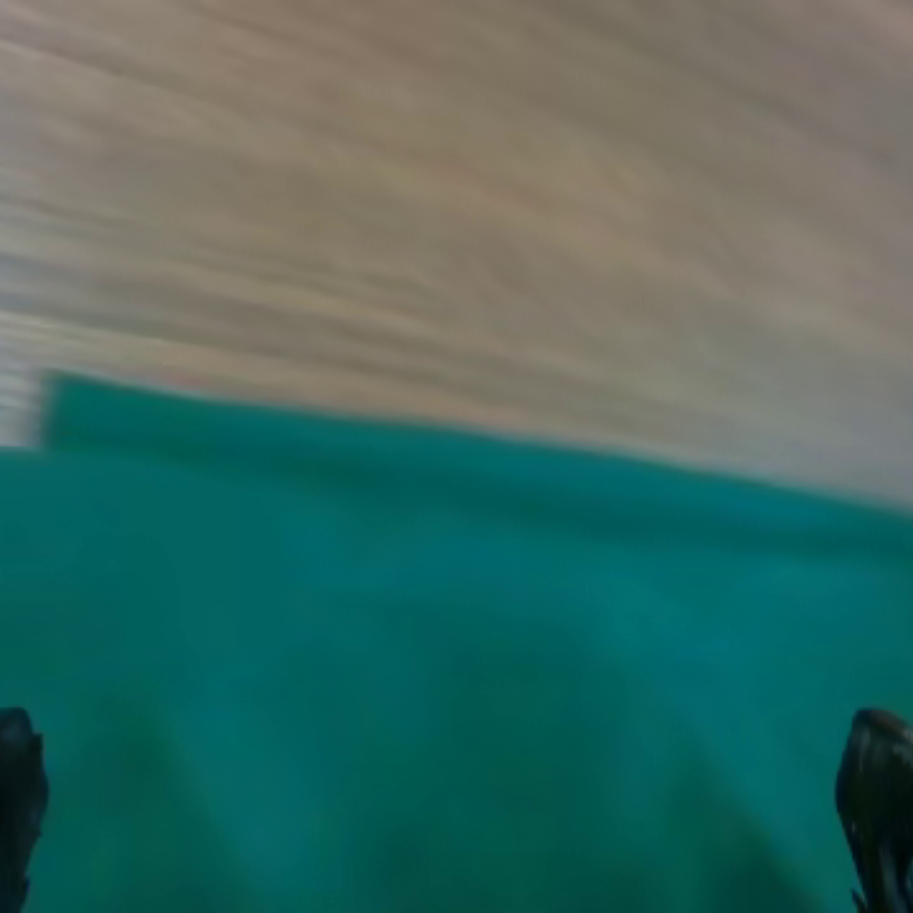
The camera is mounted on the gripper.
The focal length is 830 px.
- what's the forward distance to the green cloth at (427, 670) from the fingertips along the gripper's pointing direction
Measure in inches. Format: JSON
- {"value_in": 3.3}
